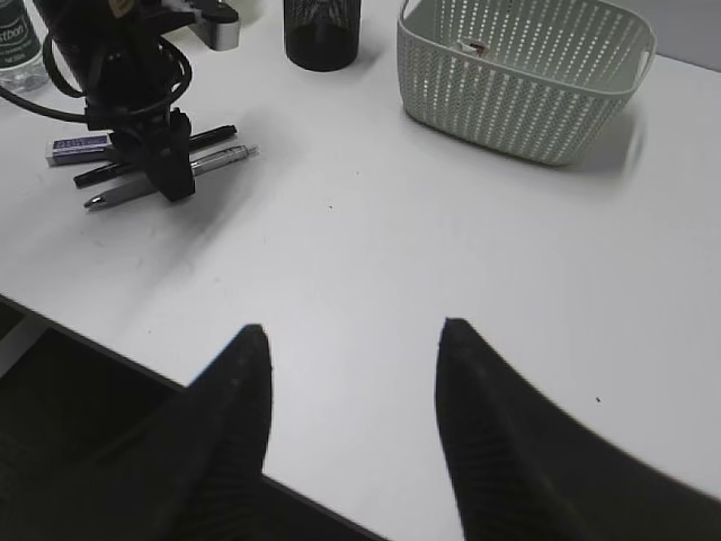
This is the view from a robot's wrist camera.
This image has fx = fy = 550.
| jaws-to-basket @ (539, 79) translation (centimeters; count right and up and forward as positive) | 14, 2, 33 |
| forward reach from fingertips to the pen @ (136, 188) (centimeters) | 33 |
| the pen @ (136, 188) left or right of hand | left |
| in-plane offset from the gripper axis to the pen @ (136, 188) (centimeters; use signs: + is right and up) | -17, -7 |
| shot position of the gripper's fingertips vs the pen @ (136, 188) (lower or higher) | lower |
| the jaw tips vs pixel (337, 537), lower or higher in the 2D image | higher |
